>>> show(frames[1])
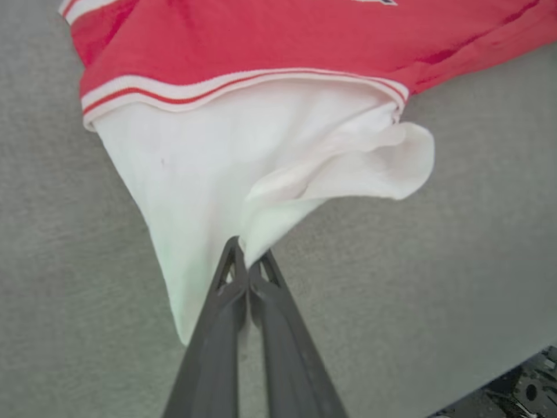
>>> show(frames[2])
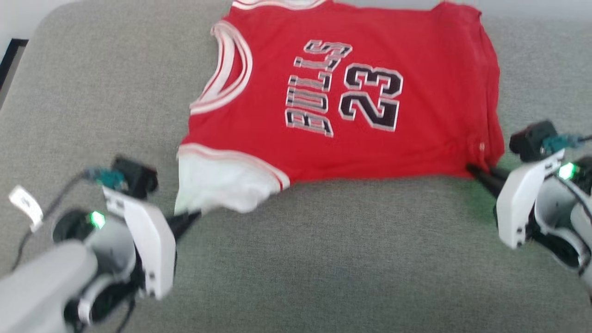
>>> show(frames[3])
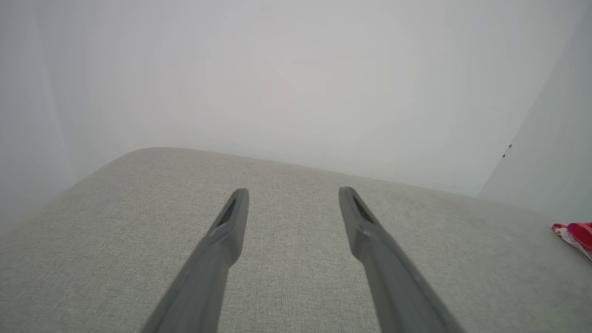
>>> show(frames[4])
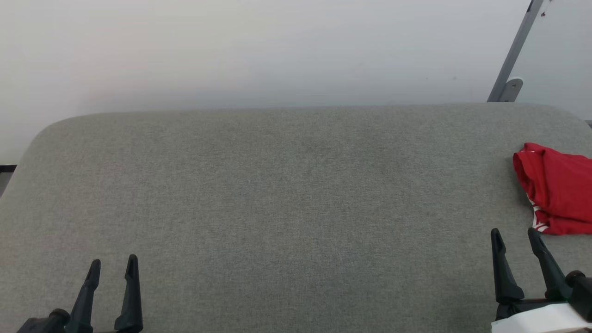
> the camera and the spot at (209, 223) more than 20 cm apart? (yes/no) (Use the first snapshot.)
No.
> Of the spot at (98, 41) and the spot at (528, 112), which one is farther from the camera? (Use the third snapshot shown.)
The spot at (528, 112).
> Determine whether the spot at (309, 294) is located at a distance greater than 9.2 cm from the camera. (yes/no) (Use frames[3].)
Yes.
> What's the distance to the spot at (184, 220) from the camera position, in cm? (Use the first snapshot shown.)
13.9 cm.
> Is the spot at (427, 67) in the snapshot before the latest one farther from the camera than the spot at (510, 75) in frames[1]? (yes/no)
Yes.
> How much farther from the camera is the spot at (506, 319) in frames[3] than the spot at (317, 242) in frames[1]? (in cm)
6.8 cm.
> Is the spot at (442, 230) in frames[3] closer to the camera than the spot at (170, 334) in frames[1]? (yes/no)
No.
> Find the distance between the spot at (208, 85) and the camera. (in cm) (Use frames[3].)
59.9 cm.
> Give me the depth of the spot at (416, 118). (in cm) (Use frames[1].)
19.3 cm.
